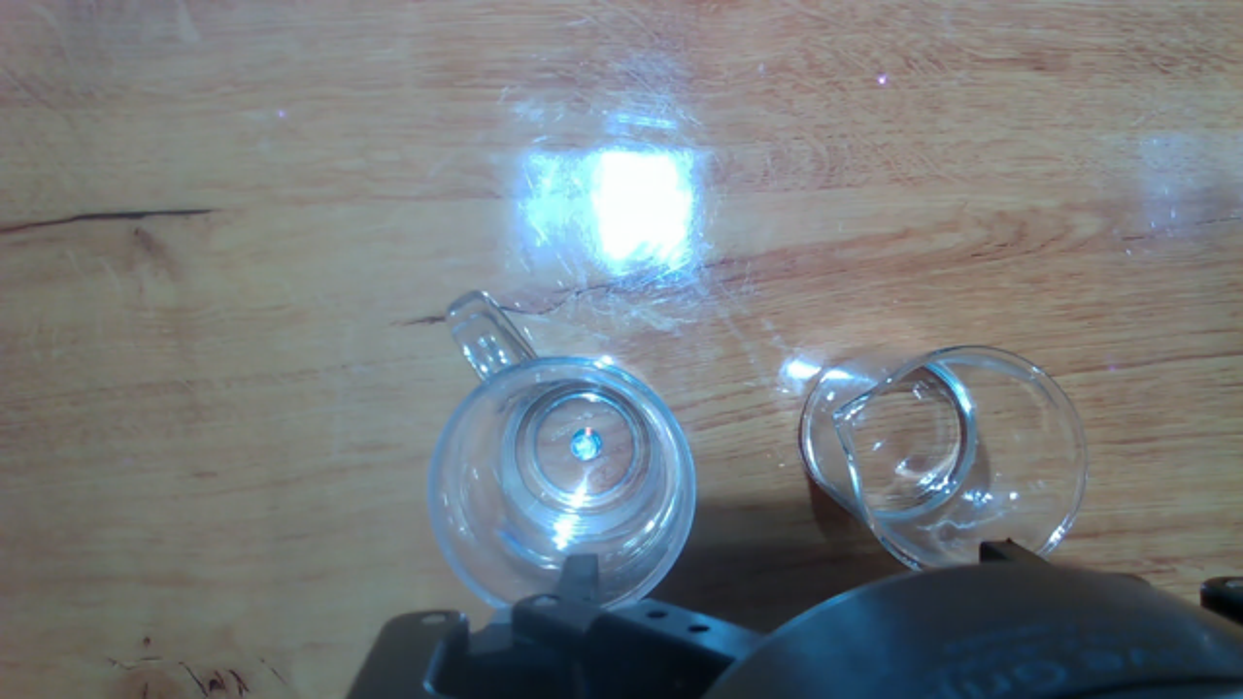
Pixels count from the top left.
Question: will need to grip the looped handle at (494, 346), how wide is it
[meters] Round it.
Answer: It measures about 0.03 meters.

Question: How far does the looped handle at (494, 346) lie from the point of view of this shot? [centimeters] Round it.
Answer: It's about 43 centimeters away.

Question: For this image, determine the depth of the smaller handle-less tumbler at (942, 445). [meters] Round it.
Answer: 0.42 meters from the camera.

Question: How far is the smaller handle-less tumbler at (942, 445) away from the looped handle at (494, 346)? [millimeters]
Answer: That's roughly 222 millimeters.

